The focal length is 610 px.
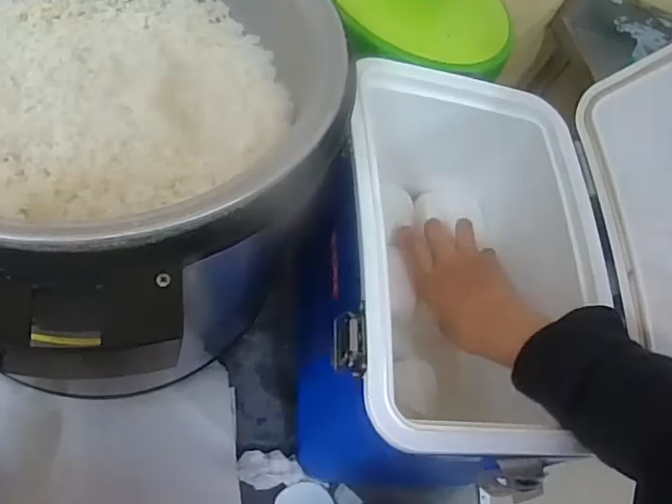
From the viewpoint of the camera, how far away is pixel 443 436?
0.378 m

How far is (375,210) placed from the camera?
440mm

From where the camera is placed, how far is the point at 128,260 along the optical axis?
0.302 metres

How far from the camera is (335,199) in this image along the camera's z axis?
0.493m

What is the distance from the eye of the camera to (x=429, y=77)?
520mm

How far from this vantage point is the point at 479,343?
0.504 m

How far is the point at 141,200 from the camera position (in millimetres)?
435

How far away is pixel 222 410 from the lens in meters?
0.581

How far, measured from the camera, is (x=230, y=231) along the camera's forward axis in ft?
1.087

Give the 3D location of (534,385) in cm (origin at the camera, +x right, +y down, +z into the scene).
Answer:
(15.3, 9.2, 43.6)
